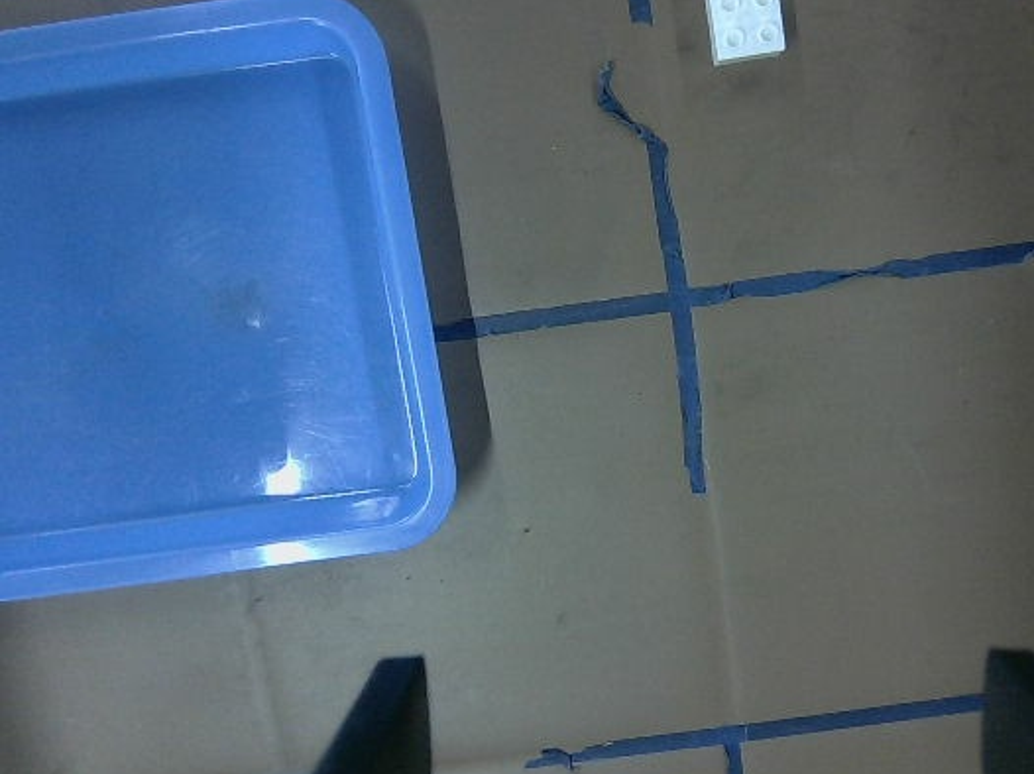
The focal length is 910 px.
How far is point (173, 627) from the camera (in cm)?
48.5
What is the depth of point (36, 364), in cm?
46.0
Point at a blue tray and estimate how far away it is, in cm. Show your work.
Pixel: (221, 384)
Opposite edges: (157, 11), (232, 568)
Size in the image = √((232 − 157)² + (568 − 11)²) = 562 px
Physical size ≈ 26.1 cm
Distance from the camera = focal length × physical size ÷ size in the image = 910 × 26.1 ÷ 562 = 42.3 cm
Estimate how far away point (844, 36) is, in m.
0.438
